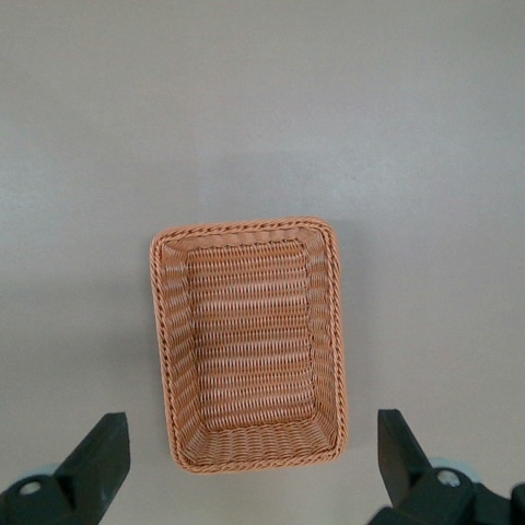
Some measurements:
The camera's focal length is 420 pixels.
I want to know how far the basket is from the camera. I need it in m. Format: JSON
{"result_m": 0.614}
Tell me if the basket is wider than 0.17 m. Format: JSON
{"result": true}
